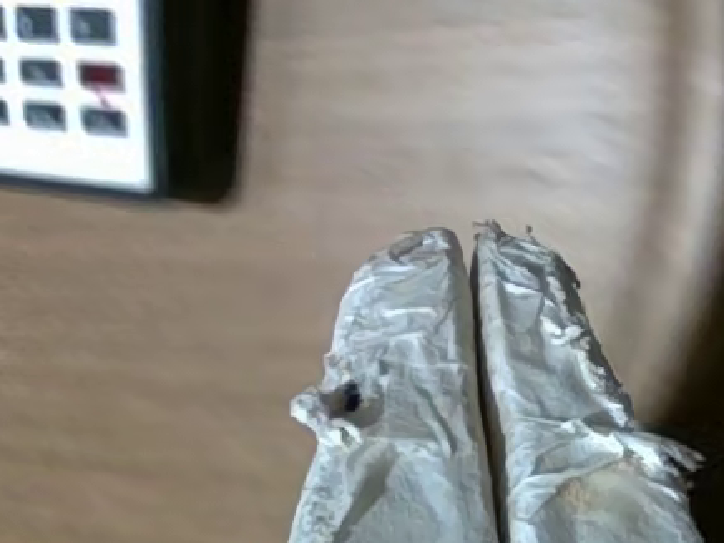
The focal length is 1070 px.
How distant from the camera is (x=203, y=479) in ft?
1.111

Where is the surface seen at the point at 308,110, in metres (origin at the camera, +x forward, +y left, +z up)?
(0.309, 0.016, 0.046)

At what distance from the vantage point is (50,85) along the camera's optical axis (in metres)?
0.303

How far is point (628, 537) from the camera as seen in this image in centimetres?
8.2

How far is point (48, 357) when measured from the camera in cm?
36.3

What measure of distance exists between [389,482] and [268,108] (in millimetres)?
239

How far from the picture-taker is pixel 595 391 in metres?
0.095

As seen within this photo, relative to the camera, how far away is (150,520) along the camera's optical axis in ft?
1.148

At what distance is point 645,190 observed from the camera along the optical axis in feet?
0.875

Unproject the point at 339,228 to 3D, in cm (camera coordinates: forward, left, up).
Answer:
(30.9, 0.7, 1.2)

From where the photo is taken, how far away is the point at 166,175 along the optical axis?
0.296m

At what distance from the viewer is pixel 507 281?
109 millimetres

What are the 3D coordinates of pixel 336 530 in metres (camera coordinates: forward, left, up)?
(0.084, 0.002, -0.021)
